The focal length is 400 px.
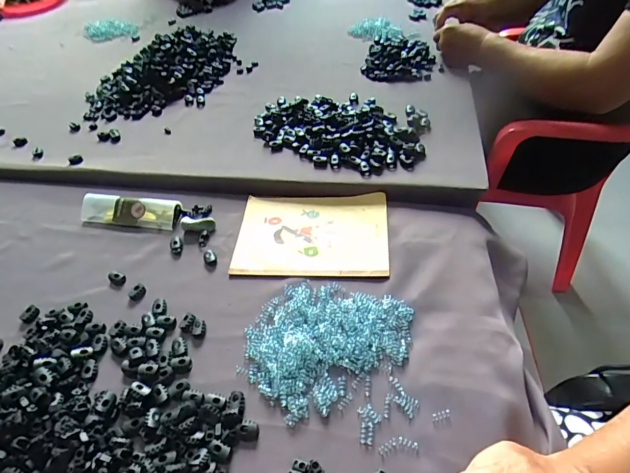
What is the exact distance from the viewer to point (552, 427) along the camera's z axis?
0.410 m

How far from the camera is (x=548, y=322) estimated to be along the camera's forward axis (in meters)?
1.069

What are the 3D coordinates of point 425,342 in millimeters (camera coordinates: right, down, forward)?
(120, 115, 430)

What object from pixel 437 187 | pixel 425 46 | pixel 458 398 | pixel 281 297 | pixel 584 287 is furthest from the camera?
pixel 584 287

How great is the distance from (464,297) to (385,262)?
10.3 cm

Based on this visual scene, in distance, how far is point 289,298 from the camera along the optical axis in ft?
1.597

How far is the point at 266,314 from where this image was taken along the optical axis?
47.3cm

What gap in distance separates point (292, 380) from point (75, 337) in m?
0.268

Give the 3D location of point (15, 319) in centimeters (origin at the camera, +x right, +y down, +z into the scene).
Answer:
(-38.1, 10.5, 50.4)

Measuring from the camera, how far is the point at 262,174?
62.2cm

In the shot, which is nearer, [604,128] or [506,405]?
[506,405]

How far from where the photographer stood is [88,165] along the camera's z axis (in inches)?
26.95

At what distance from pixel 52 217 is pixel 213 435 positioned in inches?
18.57

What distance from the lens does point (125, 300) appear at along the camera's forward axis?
507mm

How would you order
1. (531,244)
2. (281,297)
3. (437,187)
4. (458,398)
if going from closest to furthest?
(458,398) → (281,297) → (437,187) → (531,244)

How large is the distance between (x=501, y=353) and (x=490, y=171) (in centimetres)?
49.6

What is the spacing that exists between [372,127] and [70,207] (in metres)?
0.506

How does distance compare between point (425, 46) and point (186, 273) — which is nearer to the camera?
point (186, 273)

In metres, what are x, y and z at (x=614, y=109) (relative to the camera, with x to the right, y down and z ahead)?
(0.479, -0.202, 0.633)

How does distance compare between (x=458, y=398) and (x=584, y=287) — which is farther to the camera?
(x=584, y=287)

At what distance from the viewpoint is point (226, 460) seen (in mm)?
373

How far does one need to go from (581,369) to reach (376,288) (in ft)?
2.893

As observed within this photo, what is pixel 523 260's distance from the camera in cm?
56.5
